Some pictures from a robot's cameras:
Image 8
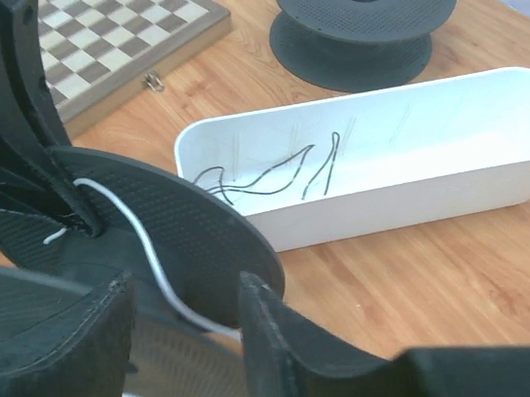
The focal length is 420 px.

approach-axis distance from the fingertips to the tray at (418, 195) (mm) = 154
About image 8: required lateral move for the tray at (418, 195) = right
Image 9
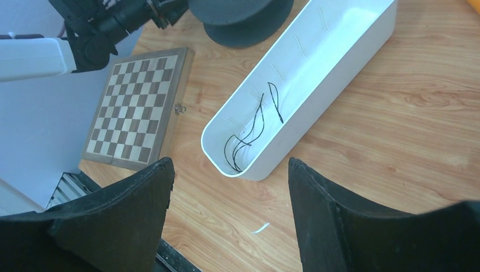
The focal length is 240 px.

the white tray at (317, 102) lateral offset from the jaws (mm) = 114 right
